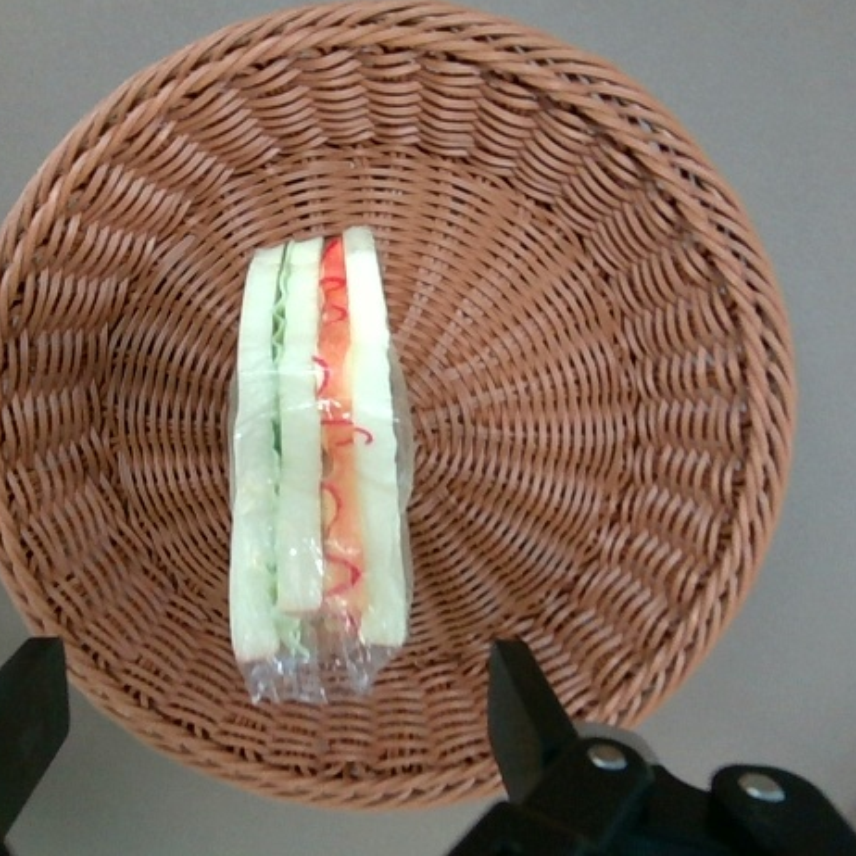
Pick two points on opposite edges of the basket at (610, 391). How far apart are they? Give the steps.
True size ~ 28.9 cm
Edge pixels: (6, 584), (746, 220)
Size in the image = sqrt((746 - 6)**2 + (584 - 220)**2) = 825 px
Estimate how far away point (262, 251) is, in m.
0.267
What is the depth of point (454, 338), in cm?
28.1
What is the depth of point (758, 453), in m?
0.241
